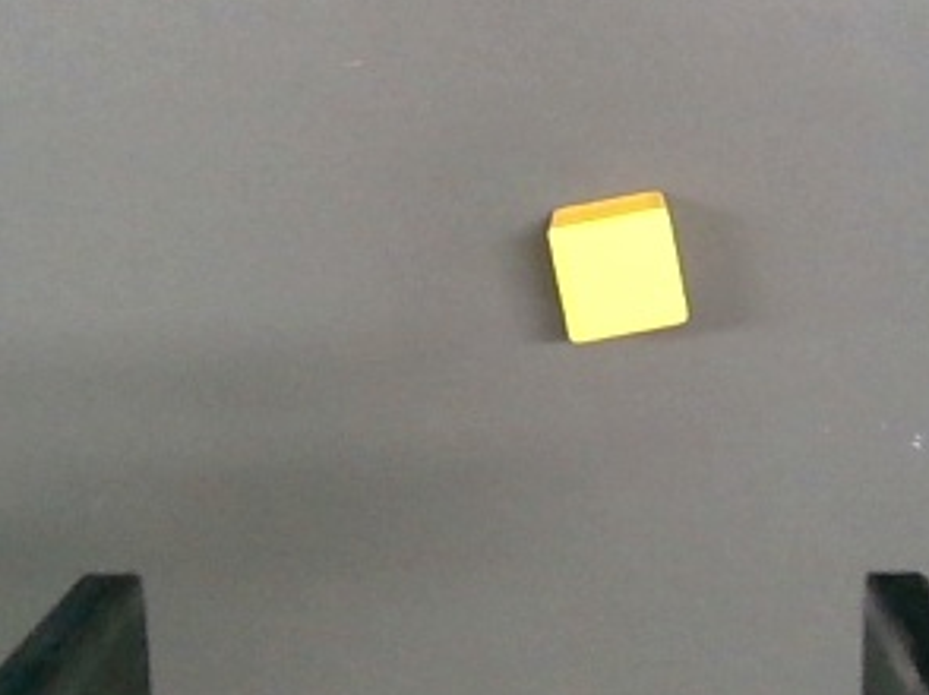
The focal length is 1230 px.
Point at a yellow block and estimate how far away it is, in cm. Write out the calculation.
Location: (611, 244)
Edge pixels: (556, 278), (677, 256)
Apparent span = √((677 - 556)² + (278 - 256)²) = 123 px
Physical span ≈ 5.1 cm
Distance from the camera = focal length × physical span / apparent span = 1230 × 5.1 / 123 = 51.0 cm
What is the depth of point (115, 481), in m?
0.58
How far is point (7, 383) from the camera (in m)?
0.57
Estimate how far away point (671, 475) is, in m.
0.57
